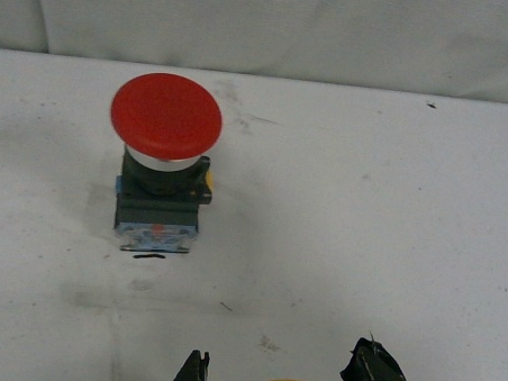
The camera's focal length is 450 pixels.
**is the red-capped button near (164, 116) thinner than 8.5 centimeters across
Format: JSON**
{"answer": true}

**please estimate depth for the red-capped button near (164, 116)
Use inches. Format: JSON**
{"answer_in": 5.9}

